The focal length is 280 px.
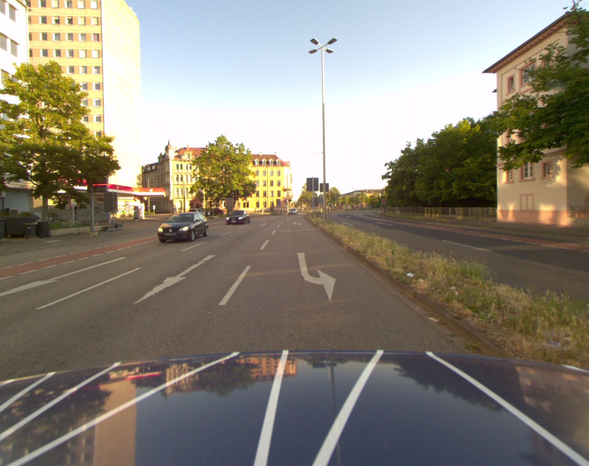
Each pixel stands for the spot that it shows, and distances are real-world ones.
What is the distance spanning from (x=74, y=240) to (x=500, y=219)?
102 feet

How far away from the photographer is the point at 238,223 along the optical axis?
89.8 ft

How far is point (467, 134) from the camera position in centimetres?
3045

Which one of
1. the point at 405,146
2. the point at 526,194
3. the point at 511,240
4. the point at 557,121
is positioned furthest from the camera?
the point at 405,146

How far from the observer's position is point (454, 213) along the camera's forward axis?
103 feet

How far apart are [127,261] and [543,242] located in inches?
666

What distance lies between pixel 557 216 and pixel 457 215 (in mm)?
12176

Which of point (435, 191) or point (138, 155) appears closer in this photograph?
point (435, 191)

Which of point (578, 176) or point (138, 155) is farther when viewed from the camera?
point (138, 155)

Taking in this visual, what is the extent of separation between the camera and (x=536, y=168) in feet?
64.9

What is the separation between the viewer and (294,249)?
10993 millimetres

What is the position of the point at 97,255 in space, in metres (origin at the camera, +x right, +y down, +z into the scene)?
(-7.91, 0.87, 11.02)

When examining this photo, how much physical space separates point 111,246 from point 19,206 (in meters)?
15.2

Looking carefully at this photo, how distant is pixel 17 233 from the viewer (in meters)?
16.0

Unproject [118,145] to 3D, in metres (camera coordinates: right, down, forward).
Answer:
(-32.53, -16.05, 49.21)

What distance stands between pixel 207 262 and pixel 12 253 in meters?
10.6

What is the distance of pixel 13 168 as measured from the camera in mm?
14428

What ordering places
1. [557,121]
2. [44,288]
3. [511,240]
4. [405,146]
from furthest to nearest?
[405,146], [557,121], [511,240], [44,288]

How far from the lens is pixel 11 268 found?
29.2 ft

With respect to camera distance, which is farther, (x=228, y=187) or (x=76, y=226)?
(x=228, y=187)

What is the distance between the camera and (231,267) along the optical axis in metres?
8.08

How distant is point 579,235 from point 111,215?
102 feet

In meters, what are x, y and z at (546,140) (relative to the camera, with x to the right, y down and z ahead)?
(14.16, -5.26, 15.88)
